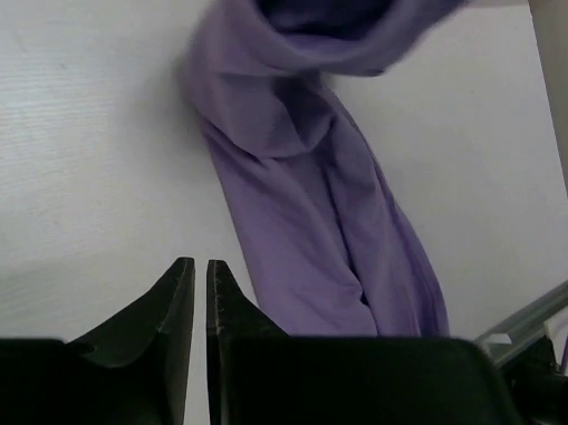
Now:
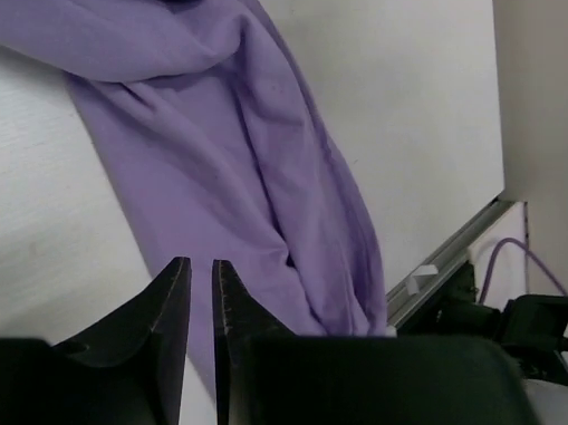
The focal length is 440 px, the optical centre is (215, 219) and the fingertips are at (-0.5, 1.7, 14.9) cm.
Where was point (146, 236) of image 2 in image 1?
[255, 265]
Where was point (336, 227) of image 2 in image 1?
[404, 276]
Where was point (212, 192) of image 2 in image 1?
[303, 233]
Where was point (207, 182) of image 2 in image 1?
[300, 225]
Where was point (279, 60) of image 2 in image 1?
[357, 142]
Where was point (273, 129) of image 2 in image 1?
[351, 191]
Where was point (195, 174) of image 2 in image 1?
[292, 219]
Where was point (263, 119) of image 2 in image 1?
[344, 183]
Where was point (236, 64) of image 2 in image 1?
[325, 145]
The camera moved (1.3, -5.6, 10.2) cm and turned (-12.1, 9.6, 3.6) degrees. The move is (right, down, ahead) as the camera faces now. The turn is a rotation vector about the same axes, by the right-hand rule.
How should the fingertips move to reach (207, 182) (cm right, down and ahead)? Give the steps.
Match in image 1: (300, 225)
Lens distortion: small
With the camera's turn undone = (300, 225) rotated by (12.1, -9.6, -3.6) degrees = (223, 128)
Parallax in y = 128 - 182 = -54 px
Pixels from centre = 128 - 219 = -91 px
Depth = (focal length · move down - pixels from centre · move ahead) / parallax = (440 · (-5.6) - (-91) · 10.2) / (-54) = (-2464 - (-928.2)) / (-54) = -1535.8 / (-54) = 28.4 cm
Right of the camera = (x - centre x) · depth / focal length = (207 - 215) · 28.4 / 440 = -0.5 cm
Down from the camera = (y - centre y) · depth / focal length = (182 - 219) · 28.4 / 440 = -2.4 cm
Offset = (right, down, depth) - fingertips = (-0.5, -2.4, 28.4) - (-0.5, 1.7, 14.9) = (0.0, -4.1, 13.5) cm
Would the fingertips close on that exact spot? no
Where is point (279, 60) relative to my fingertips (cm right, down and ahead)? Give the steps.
Match in image 1: (357, 142)
Lens distortion: small
With the camera's turn undone = (357, 142) rotated by (12.1, -9.6, -3.6) degrees = (277, 39)
Parallax in y = 39 - 60 = -21 px
Pixels from centre = 39 - 219 = -180 px
Depth = (focal length · move down - pixels from centre · move ahead) / parallax = (440 · (-5.6) - (-180) · 10.2) / (-21) = (-2464 - (-1836)) / (-21) = -628 / (-21) = 29.9 cm
Right of the camera = (x - centre x) · depth / focal length = (279 - 215) · 29.9 / 440 = 4.3 cm
Down from the camera = (y - centre y) · depth / focal length = (60 - 219) · 29.9 / 440 = -10.8 cm
Offset = (right, down, depth) - fingertips = (4.3, -10.8, 29.9) - (-0.5, 1.7, 14.9) = (4.8, -12.5, 15.0) cm
Would the fingertips close on that exact spot? no
